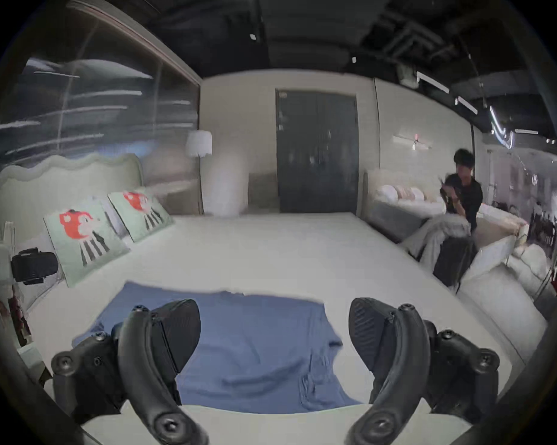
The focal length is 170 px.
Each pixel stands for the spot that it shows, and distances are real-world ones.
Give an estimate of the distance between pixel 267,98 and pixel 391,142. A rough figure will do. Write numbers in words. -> Two hundred forty centimetres.
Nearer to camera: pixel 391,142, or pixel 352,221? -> Pixel 352,221.
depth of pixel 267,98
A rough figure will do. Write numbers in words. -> Two hundred forty-two centimetres.
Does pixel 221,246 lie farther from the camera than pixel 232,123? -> No.
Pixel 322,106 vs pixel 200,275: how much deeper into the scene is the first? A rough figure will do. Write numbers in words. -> One hundred ninety centimetres.
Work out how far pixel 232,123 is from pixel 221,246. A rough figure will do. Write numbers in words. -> Two hundred fifty-six centimetres.
